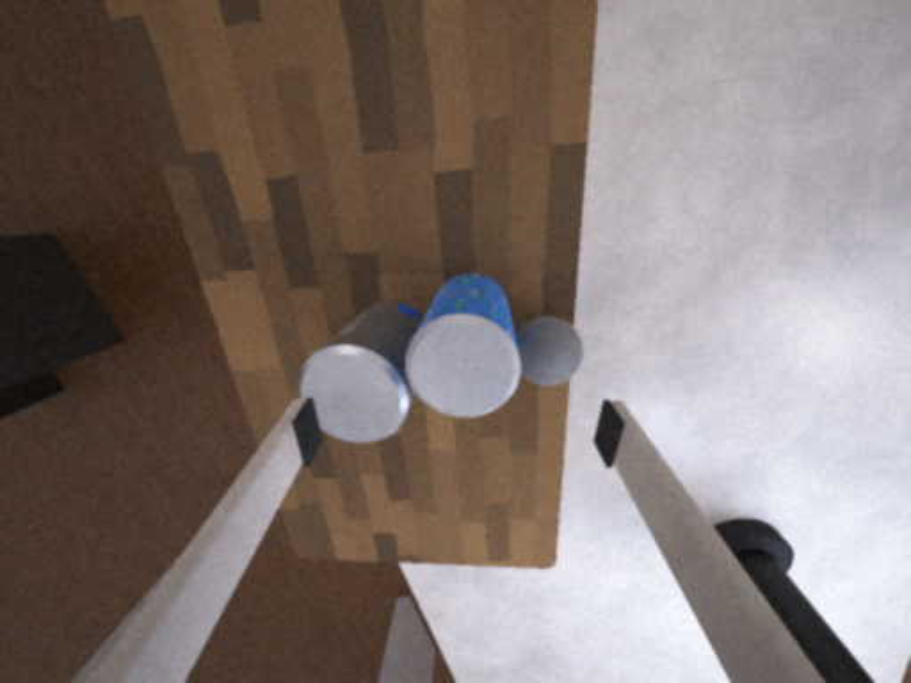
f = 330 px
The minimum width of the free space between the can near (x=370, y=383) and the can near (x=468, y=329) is 0.3 inches.
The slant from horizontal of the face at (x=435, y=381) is 0 degrees.
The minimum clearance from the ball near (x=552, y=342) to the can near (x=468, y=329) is 0.3 inches.
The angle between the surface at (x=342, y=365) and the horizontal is 0 degrees.
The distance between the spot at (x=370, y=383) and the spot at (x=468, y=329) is 3.0 inches.
